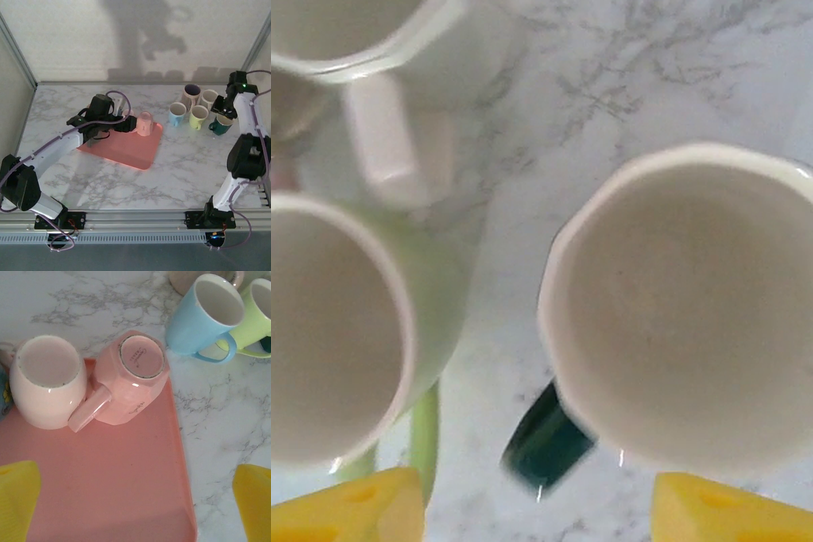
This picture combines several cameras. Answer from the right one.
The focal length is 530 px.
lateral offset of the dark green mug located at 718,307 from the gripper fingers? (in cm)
About 7.6 cm to the right, I think.
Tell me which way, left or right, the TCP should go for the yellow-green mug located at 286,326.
The answer is left.
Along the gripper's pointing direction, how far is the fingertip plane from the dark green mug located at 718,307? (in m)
The dark green mug located at 718,307 is 0.135 m ahead.
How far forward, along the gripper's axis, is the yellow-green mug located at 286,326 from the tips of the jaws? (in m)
Looks like 0.104 m.
